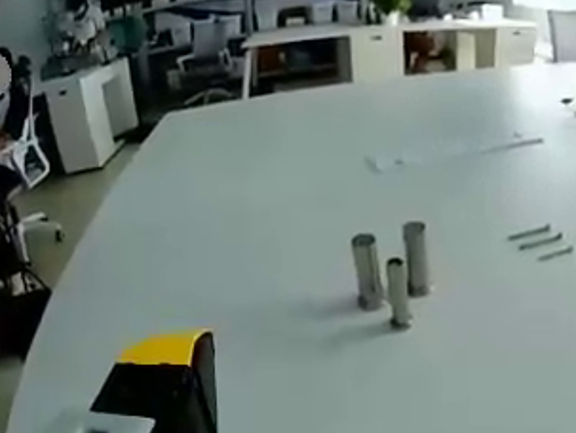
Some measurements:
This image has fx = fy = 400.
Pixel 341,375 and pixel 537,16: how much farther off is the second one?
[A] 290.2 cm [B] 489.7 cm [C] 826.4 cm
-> A
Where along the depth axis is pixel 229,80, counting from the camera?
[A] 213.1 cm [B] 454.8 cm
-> B
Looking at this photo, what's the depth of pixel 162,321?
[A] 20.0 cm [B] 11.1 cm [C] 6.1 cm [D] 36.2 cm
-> D
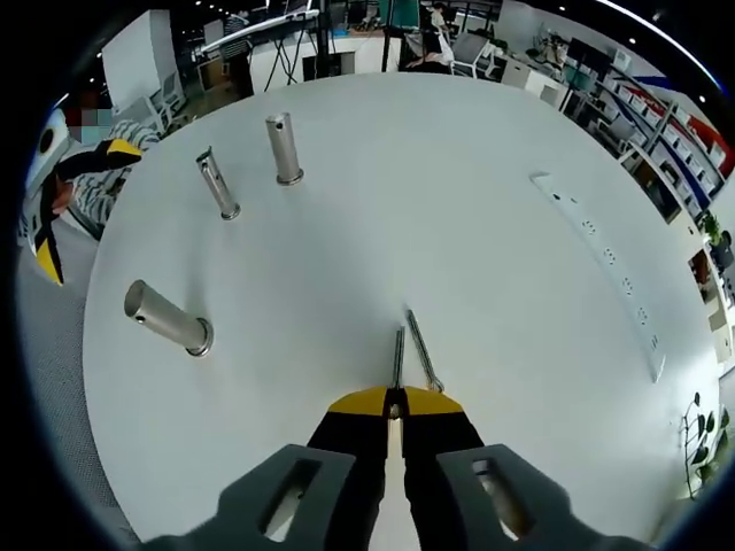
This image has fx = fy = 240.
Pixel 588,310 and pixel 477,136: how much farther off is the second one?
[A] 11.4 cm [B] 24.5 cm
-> A
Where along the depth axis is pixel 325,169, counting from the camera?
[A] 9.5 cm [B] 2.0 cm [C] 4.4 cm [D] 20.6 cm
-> D
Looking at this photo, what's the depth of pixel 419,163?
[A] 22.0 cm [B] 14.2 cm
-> A
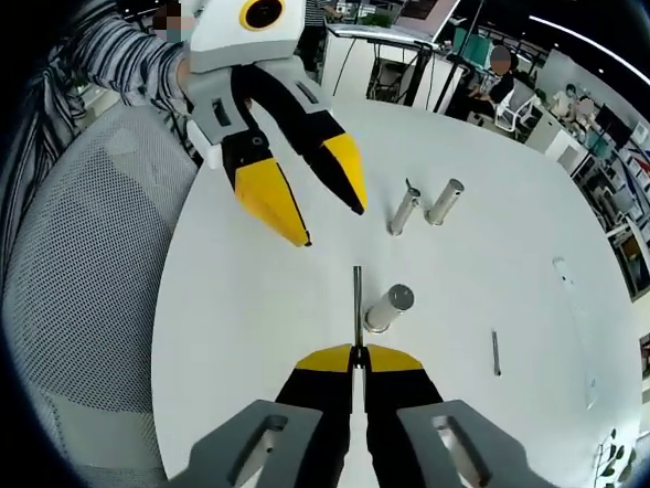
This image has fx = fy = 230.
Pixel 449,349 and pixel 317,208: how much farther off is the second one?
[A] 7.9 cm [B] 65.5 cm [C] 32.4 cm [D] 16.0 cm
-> A
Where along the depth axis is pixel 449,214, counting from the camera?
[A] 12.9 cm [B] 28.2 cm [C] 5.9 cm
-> B
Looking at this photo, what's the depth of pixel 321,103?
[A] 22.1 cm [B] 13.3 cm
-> B
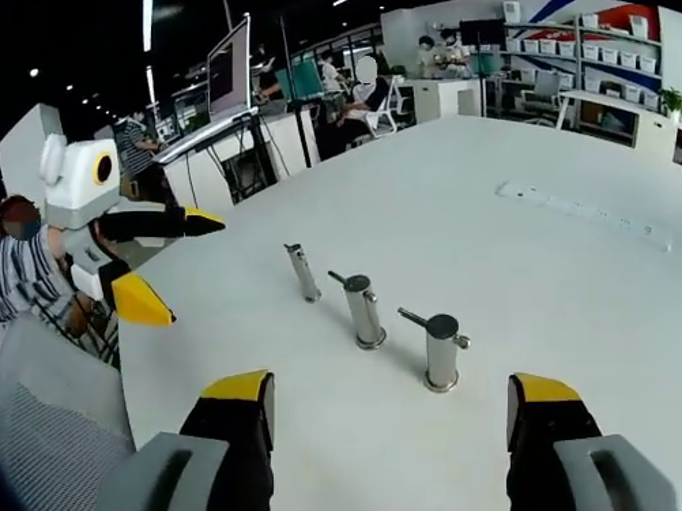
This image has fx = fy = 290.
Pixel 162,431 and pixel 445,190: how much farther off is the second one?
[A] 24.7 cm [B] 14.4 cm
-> A
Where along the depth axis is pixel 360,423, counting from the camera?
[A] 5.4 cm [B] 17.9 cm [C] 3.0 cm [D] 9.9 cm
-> B
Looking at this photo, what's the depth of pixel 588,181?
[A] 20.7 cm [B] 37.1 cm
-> B
